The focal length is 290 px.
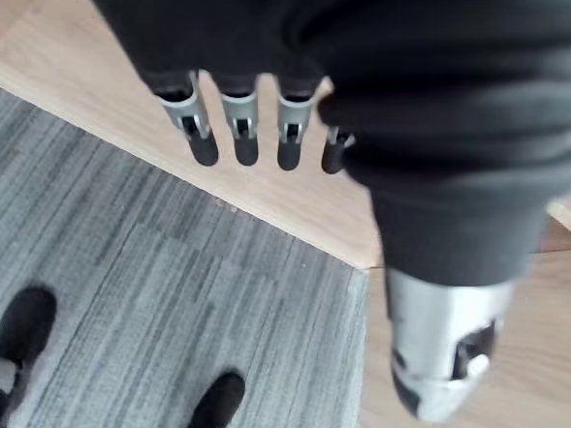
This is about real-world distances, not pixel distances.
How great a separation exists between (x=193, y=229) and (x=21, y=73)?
358 mm

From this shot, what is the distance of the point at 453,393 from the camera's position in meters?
0.098

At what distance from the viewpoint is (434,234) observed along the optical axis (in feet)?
0.221

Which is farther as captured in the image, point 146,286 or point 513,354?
point 146,286

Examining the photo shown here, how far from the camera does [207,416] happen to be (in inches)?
20.17

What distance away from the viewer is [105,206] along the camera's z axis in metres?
0.532

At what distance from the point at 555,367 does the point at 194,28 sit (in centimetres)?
52.0

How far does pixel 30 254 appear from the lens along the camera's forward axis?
1.550 ft

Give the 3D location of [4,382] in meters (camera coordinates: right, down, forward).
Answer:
(-0.345, 0.208, 0.346)

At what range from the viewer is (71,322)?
47.7 centimetres

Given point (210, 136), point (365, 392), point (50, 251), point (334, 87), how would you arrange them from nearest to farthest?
point (334, 87) → point (210, 136) → point (50, 251) → point (365, 392)

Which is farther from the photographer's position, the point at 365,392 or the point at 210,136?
the point at 365,392

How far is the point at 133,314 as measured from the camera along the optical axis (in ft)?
1.697

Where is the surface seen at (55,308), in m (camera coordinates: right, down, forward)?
(-0.375, 0.154, 0.472)

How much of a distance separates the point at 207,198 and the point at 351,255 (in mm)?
351

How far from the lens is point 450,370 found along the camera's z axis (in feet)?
0.302

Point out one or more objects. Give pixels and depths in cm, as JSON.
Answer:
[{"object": "carpet", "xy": [162, 278], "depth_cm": 54.9}]

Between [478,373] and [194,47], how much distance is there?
0.126 metres
